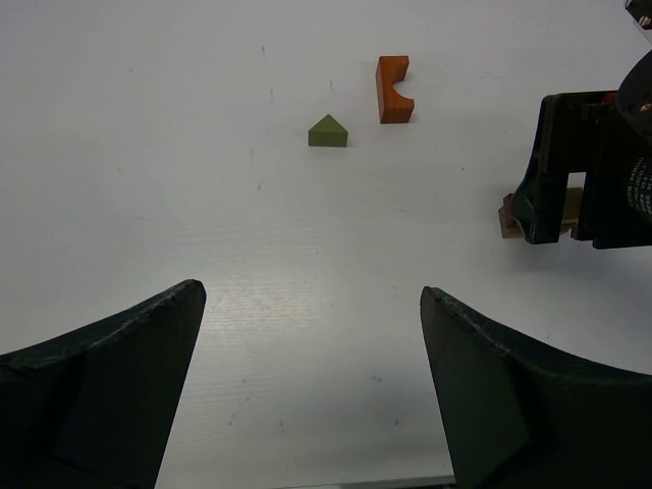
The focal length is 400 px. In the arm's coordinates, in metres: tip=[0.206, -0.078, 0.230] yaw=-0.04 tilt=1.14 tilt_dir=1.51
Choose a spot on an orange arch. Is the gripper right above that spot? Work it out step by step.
Orange arch: at (389, 90)
Going straight down, the gripper lands at: (309, 328)
Offset right in the image ≈ 0.073 m
Offset up in the image ≈ 0.227 m
Image right, in the arm's axes = (cos(yaw), sin(yaw)) = (cos(-0.04), sin(-0.04)) = (0.999, -0.040)
Image up, in the arm's axes = (-sin(yaw), cos(yaw)) = (0.040, 0.999)
Move = offset right × image right + offset up × image up = 0.073 × (0.999, -0.040) + 0.227 × (0.040, 0.999) = (0.082, 0.224) m
New position = tip + move = (0.206, -0.078) + (0.082, 0.224) = (0.288, 0.146) m
Distance to move = √(0.082² + 0.224²) = 0.239 m
Lined up (within 0.02 m)? 0.239 ≥ 0.02, so no
